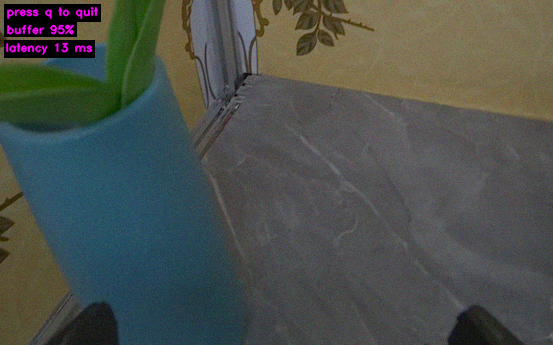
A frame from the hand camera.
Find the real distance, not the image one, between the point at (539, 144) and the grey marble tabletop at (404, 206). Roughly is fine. My estimate is 0.19 m.
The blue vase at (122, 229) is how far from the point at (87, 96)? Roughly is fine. Roughly 0.07 m in a straight line.
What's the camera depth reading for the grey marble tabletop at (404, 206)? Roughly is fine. Its depth is about 0.38 m.
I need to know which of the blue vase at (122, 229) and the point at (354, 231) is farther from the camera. The point at (354, 231) is farther.
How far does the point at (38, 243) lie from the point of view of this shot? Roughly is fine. That's 0.34 m.
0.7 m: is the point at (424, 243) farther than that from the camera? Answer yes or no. No.
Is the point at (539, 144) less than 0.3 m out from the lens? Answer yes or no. No.
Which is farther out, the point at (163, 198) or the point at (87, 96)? The farther one is the point at (163, 198).
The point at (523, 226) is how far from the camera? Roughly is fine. Looks like 0.36 m.
